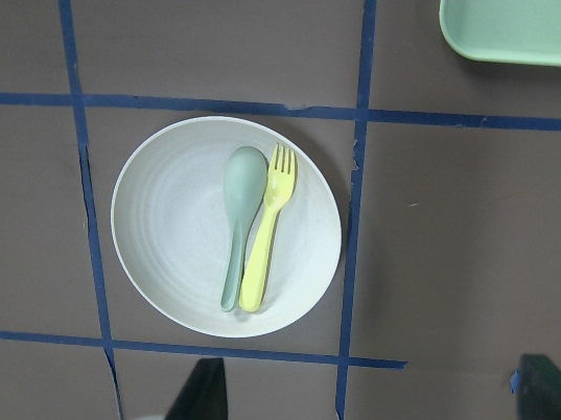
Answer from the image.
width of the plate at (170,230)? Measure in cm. ~19.5 centimeters.
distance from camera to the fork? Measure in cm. ~41.0 centimeters.
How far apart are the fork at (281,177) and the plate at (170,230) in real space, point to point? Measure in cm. ~11.7 centimeters.
